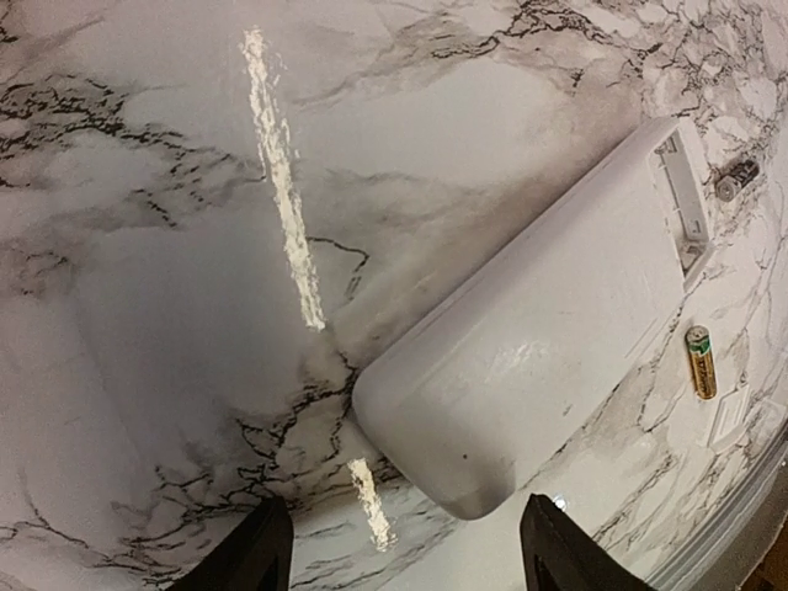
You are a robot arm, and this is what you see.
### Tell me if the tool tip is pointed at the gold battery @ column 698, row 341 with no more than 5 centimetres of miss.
No.

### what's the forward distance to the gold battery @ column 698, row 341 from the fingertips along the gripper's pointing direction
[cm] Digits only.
6.3

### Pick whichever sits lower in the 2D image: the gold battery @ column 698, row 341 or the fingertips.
The fingertips.

